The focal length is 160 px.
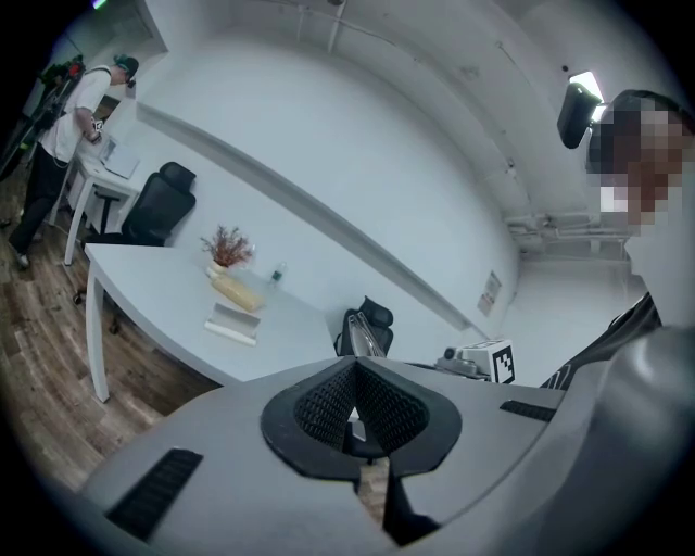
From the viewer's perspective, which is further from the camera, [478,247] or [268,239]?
[478,247]

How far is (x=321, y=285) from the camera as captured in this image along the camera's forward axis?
1340 mm

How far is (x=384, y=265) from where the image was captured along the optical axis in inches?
58.33

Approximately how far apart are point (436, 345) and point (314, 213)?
6.493ft

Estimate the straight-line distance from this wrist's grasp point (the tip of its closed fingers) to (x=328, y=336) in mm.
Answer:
874

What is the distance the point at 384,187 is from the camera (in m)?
1.237

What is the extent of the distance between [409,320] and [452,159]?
1.844 metres

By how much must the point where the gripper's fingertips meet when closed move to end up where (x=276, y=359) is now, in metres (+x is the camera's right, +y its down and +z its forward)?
(-0.242, 0.209, 0.351)

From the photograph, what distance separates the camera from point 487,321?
1869 millimetres

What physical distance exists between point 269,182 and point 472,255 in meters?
2.155

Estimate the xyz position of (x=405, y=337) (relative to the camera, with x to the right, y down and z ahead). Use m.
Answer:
(0.583, 0.639, 1.635)

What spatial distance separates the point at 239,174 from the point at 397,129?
1456mm

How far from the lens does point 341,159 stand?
1.116m

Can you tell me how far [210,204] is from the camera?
1.009 meters

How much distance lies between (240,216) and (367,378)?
56.30 inches

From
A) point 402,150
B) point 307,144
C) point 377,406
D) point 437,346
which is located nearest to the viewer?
point 377,406

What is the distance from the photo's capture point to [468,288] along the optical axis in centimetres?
164.8

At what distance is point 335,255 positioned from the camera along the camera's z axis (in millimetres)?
1346

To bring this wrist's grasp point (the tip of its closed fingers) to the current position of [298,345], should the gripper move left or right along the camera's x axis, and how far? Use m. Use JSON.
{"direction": "left", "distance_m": 0.221}

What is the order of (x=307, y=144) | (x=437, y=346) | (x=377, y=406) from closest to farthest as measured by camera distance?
(x=377, y=406)
(x=307, y=144)
(x=437, y=346)

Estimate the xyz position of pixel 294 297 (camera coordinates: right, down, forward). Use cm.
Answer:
(-45.1, 16.2, 128.4)

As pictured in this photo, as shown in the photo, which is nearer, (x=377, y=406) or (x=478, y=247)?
(x=377, y=406)

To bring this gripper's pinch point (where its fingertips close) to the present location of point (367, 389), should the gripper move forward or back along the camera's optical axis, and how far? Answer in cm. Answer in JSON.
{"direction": "back", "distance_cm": 2.1}

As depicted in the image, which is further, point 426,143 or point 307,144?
point 426,143

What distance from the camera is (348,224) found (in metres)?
1.224

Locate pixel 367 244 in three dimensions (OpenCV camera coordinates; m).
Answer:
(0.148, -0.280, 1.403)

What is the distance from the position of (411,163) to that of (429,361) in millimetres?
2190
